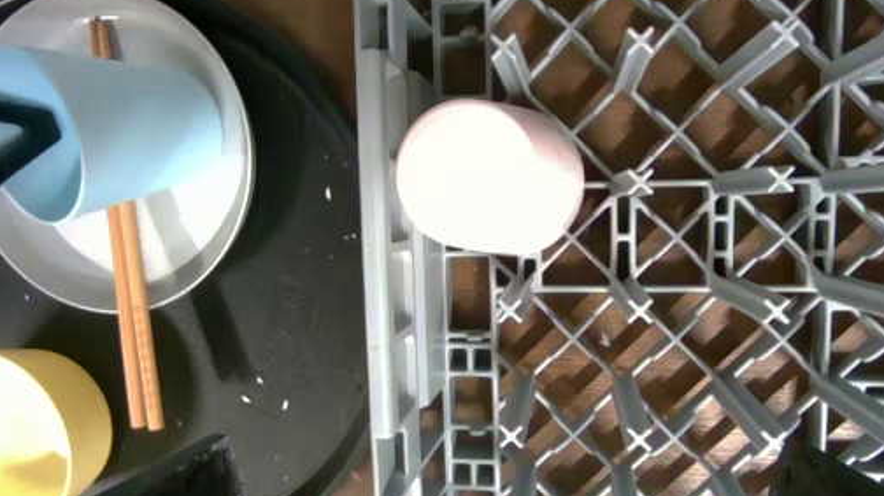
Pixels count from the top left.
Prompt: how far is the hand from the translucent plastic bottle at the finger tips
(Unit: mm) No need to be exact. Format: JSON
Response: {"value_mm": null}

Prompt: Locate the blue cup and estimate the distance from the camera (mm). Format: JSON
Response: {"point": [121, 125], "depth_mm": 258}

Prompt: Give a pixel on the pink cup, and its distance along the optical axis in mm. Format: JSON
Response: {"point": [490, 174], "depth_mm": 217}

